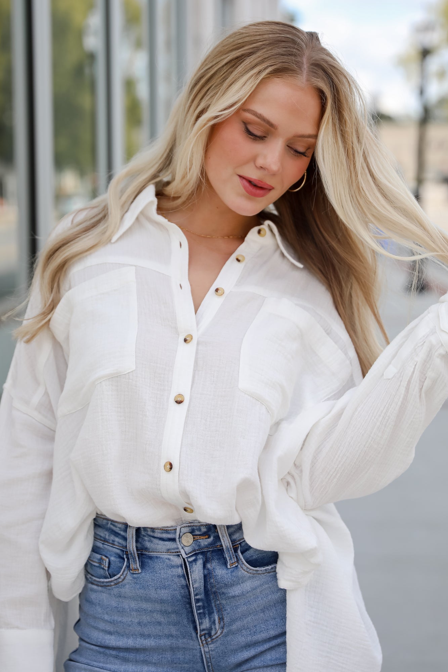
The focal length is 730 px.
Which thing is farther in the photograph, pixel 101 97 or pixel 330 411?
pixel 101 97

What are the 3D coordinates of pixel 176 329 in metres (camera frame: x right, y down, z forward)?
(-0.09, -0.01, 1.41)

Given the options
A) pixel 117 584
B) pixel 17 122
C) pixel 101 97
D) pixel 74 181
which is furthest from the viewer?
pixel 101 97

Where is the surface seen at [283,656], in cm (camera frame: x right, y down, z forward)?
(12, 63, 143)

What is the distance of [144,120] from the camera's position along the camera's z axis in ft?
18.1

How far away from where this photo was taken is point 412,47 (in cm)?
1374

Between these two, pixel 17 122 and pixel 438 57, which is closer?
pixel 17 122

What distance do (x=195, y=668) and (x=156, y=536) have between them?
280 mm

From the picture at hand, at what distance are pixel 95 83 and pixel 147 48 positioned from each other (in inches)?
75.8

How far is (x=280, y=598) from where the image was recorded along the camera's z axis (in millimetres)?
1442

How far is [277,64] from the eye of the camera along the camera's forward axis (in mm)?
1428

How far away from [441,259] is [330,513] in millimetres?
579

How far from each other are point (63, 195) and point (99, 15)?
1.37 meters

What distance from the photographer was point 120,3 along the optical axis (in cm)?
425

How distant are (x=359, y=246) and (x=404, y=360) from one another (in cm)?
37

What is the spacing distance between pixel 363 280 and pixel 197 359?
46cm

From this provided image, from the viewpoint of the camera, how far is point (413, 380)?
132cm

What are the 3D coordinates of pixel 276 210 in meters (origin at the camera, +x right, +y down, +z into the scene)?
(0.12, -0.29, 1.72)

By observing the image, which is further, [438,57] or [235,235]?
[438,57]

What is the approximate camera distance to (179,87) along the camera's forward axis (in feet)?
5.87

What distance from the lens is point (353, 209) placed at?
149 centimetres

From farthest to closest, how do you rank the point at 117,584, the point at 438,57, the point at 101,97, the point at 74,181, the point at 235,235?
the point at 438,57 → the point at 101,97 → the point at 74,181 → the point at 235,235 → the point at 117,584

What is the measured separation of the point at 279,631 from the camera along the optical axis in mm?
1438
